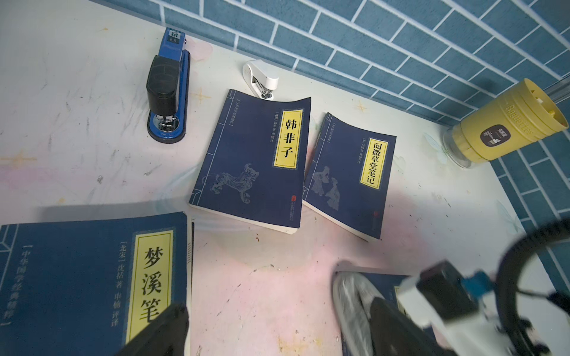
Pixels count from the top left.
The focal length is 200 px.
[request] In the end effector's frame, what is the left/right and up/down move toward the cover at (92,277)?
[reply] 134 millimeters left, 29 millimeters down
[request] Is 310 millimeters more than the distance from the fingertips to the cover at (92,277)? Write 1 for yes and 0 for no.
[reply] 1
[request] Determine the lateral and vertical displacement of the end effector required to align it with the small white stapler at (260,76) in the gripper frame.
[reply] 28 millimeters left, 96 millimeters up
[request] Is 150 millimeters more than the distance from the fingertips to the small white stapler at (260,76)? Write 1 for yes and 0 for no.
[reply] 0
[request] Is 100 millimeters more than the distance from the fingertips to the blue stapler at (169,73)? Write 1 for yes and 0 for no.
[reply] 0
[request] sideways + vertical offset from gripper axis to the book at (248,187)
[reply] 38 millimeters left, 22 millimeters down
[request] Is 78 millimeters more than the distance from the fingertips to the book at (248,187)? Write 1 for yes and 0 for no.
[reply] 0
